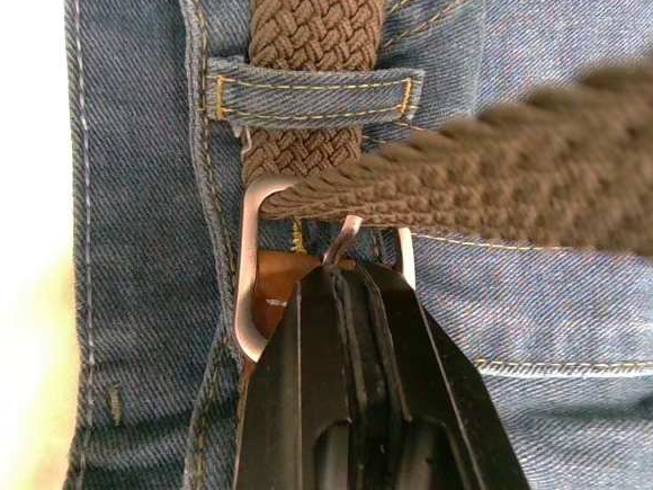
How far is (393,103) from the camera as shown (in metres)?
0.105

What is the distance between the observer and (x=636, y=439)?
0.394 feet

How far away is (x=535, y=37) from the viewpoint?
0.127m

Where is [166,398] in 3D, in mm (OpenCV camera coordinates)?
(-36, 34, 99)

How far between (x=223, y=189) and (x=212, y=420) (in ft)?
0.167

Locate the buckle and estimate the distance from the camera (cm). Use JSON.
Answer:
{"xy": [250, 273], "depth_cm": 9.5}

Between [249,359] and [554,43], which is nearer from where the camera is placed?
[249,359]

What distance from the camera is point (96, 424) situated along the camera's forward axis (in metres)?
0.096

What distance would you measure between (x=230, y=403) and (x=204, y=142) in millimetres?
58

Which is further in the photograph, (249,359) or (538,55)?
(538,55)

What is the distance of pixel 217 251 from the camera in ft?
0.325

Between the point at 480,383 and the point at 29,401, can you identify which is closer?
the point at 480,383

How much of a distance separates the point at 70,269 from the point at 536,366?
0.388ft

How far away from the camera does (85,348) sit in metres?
0.097

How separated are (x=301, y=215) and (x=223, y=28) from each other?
0.046 metres

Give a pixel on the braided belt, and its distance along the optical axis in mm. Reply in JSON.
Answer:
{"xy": [318, 35], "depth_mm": 97}

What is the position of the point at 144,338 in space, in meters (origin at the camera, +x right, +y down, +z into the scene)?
(-0.041, 0.021, 0.099)

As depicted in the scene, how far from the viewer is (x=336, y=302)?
74mm

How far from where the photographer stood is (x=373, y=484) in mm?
62
